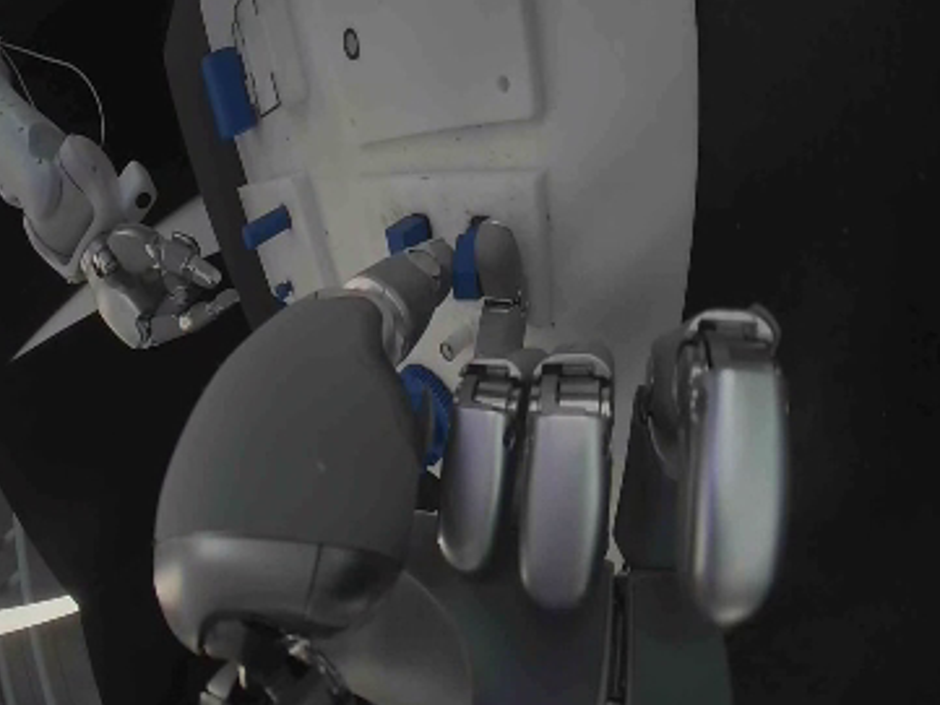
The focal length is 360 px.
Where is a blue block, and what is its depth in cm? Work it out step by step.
Pixel: (225, 71)
Edge pixels: (216, 50), (239, 133)
Size in pixels = sqrt((239 - 216)^2 + (133 - 50)^2) = 86 px
Physical size: about 5.8 cm
Depth = focal length * physical size / size in pixels = 360 * 5.8 / 86 = 24.3 cm
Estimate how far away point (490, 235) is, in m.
0.120
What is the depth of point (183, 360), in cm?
123.1
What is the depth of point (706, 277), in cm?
9.1
